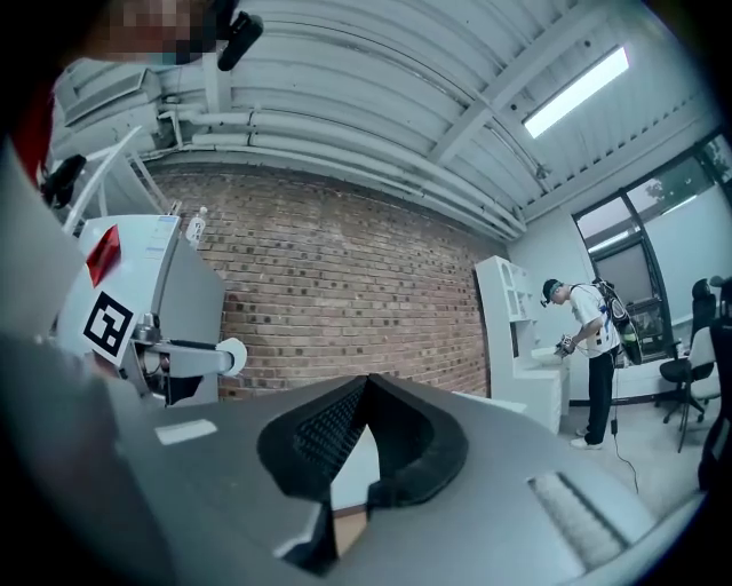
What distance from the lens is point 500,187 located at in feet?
5.457

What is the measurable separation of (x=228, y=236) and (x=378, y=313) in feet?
3.603

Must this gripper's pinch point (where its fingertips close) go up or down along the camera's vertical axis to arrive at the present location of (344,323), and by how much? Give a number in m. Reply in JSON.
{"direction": "down", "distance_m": 0.143}

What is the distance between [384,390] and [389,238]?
1363 mm

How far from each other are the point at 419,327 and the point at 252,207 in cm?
147.1

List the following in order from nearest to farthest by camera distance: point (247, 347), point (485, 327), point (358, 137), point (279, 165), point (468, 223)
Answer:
point (247, 347)
point (358, 137)
point (279, 165)
point (485, 327)
point (468, 223)

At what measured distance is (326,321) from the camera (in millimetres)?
997

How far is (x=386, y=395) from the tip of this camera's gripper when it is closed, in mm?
26

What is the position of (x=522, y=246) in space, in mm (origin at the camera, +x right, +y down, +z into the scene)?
(2303, -669, 2042)

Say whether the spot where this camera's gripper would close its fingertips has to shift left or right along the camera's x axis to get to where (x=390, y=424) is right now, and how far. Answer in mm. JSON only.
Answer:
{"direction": "right", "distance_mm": 19}

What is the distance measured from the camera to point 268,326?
0.862 m

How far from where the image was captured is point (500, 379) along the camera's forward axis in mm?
1233

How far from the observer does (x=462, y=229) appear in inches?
73.36

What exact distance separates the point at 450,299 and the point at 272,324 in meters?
1.376

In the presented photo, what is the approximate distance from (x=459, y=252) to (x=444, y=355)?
107.8cm

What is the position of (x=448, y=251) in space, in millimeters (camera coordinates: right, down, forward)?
(808, -403, 1621)

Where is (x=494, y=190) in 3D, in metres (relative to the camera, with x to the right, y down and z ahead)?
(1.617, -1.292, 1.737)

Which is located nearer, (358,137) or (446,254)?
(358,137)

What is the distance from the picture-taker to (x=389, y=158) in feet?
4.440

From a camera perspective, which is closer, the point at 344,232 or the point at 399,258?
the point at 344,232

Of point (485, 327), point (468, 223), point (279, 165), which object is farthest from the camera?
point (468, 223)

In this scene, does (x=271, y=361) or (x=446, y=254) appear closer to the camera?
(x=271, y=361)

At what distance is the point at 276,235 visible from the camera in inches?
39.83

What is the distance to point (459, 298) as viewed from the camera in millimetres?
1493

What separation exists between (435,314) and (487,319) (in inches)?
24.82

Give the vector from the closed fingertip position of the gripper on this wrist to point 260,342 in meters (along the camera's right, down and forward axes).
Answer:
(-0.578, 0.226, 0.716)

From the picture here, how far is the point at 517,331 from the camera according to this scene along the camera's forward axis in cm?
166.8
